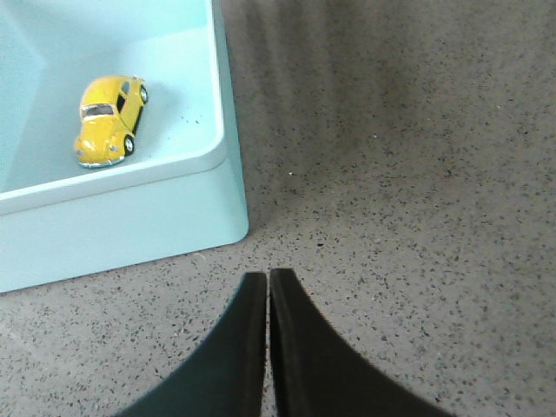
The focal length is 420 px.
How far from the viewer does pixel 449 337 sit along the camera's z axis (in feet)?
0.789

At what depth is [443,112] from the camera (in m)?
0.348

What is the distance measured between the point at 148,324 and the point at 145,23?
0.352 m

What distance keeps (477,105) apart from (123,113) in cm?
30.1

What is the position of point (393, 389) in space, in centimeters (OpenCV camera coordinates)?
(1.7, 3.0, 6.5)

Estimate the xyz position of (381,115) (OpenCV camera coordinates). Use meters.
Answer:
(0.087, -0.062, 0.360)

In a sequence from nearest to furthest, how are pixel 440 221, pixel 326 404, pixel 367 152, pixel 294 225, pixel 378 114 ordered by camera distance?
pixel 326 404
pixel 440 221
pixel 294 225
pixel 367 152
pixel 378 114

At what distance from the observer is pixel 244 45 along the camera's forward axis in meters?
0.464

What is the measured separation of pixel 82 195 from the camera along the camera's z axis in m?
0.237

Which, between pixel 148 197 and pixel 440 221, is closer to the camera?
pixel 148 197

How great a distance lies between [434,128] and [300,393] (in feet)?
1.020

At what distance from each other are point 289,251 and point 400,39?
252 millimetres

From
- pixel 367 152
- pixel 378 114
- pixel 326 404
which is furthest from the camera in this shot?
pixel 378 114

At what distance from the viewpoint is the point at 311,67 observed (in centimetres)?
41.9

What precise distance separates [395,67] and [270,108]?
12.1cm

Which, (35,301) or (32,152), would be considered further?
(32,152)

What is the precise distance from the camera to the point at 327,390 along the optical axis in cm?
6.4

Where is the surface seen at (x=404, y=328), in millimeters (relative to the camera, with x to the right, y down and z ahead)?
(73, 81, 248)

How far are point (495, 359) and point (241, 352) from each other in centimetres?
20.7

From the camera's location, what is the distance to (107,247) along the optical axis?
283mm

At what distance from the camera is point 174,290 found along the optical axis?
291 millimetres

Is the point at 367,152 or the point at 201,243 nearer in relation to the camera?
the point at 201,243

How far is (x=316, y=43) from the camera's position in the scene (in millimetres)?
442
